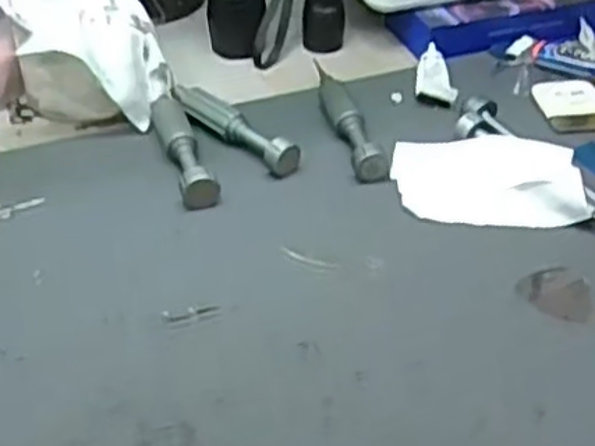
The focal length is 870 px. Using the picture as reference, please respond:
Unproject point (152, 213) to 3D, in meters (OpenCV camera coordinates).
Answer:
(-0.064, -0.004, 0.392)

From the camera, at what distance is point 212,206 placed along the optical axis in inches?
15.60

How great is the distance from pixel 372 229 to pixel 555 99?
156 mm

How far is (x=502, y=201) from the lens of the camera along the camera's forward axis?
399 millimetres

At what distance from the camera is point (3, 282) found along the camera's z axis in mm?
358

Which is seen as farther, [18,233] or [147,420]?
[18,233]

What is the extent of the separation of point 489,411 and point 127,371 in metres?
0.132

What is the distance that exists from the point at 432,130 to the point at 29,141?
0.202m

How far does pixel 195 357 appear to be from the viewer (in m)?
0.328

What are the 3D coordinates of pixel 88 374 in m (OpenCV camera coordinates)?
(-0.076, 0.055, 0.321)

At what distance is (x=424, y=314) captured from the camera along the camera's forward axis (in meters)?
0.349

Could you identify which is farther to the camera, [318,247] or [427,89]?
[427,89]

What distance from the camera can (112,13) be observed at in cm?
43.3

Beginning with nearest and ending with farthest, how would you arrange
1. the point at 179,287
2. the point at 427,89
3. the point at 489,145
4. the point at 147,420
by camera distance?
the point at 147,420 < the point at 179,287 < the point at 489,145 < the point at 427,89

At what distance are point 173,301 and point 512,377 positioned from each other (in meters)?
0.135

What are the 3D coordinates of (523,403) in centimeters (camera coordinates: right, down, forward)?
(8.2, 6.6, 31.3)

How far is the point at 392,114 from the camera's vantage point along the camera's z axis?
0.461 meters

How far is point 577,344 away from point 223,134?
19.7cm

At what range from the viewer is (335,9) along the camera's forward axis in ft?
1.676

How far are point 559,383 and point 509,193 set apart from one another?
112 mm

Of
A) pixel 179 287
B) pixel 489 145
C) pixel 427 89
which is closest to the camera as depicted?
pixel 179 287

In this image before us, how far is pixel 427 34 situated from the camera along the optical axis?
19.85 inches

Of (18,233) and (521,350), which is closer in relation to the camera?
(521,350)
